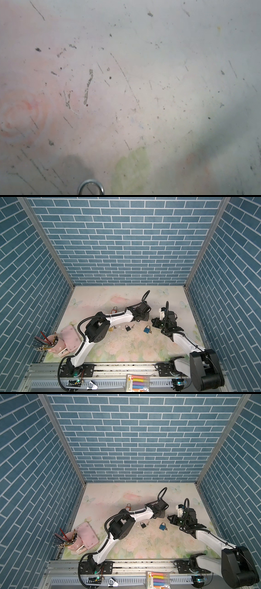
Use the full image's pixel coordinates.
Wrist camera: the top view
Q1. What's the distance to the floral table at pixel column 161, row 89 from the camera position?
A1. approx. 15.0cm

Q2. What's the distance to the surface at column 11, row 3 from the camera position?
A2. approx. 10.7cm

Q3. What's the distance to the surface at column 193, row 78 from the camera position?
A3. approx. 17.0cm

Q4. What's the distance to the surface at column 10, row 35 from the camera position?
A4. approx. 10.1cm

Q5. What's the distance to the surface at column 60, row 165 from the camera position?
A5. approx. 9.5cm

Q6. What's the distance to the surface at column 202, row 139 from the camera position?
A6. approx. 15.8cm

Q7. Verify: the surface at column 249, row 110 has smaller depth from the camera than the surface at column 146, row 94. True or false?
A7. false

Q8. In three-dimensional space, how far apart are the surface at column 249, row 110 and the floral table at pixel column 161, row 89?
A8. approx. 10.3cm

